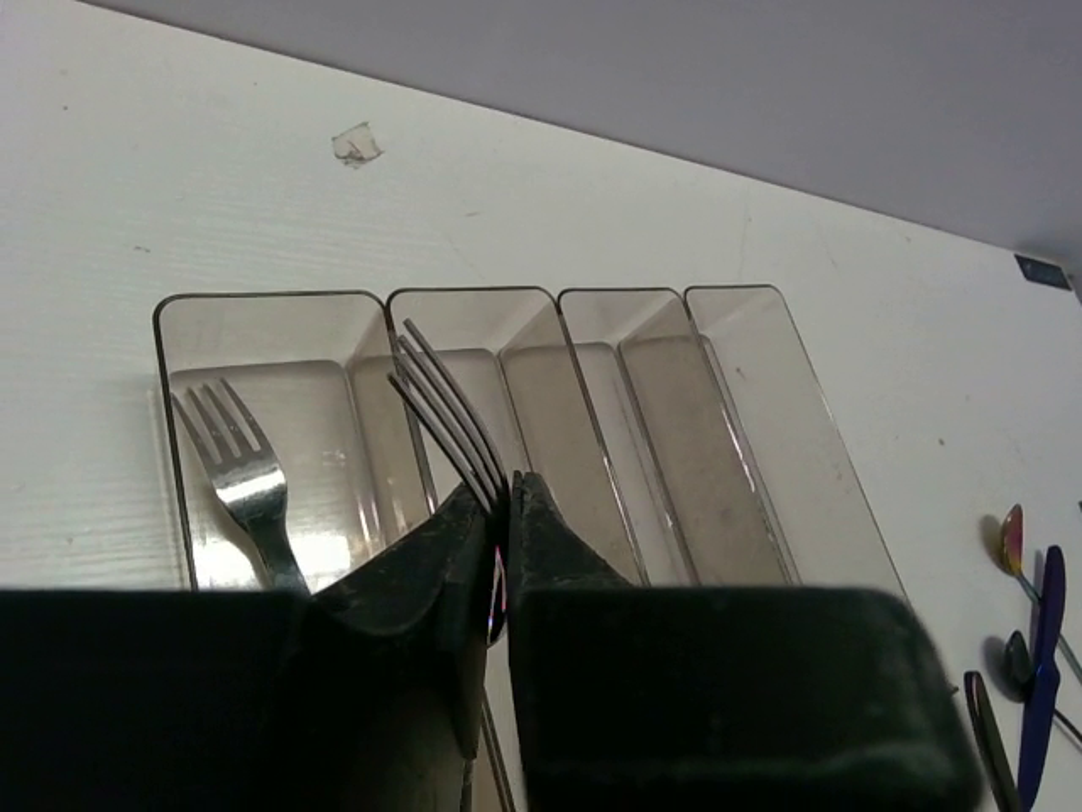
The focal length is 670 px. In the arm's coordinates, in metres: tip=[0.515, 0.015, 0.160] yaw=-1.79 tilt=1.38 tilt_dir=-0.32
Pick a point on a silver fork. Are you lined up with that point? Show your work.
Silver fork: at (245, 474)
Spot straight below the gripper: (346, 599)
Gap right in the picture: about -0.048 m
Gap up in the picture: about 0.035 m
Picture right, in the arm's axes = (cos(yaw), sin(yaw)) = (cos(-1.79), sin(-1.79)) = (-0.217, -0.976)
Picture up, in the arm's axes = (-sin(yaw), cos(yaw)) = (0.976, -0.217)
Move = gap right * picture right + gap up * picture up = -0.048 * (-0.217, -0.976) + 0.035 * (0.976, -0.217) = (0.045, 0.039) m
New position = tip + move = (0.515, 0.015) + (0.045, 0.039) = (0.560, 0.054) m
Distance to move = sqrt(0.045^2 + 0.039^2) = 0.060 m
Lined up (within 0.02 m)? 0.060 >= 0.02, so no
